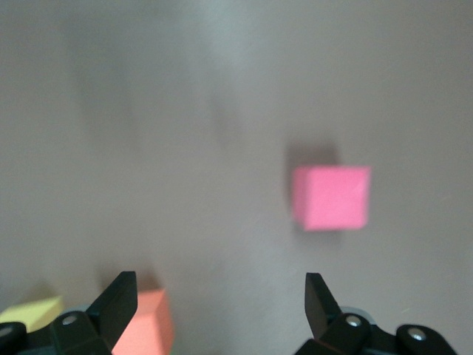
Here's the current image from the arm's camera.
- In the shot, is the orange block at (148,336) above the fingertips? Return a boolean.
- False.
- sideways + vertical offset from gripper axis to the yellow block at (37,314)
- In the tool frame, pointing the fingers straight at the yellow block at (37,314) calls for a shift of 20.7 cm to the left and 9.4 cm down.
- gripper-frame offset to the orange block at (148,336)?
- Shift 7.9 cm to the left, 10.2 cm down and 10.9 cm forward.
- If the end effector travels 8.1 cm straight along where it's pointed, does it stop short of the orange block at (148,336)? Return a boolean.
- True
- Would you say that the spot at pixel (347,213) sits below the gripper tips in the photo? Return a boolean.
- False.
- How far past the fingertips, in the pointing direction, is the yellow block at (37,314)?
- About 13.4 cm.
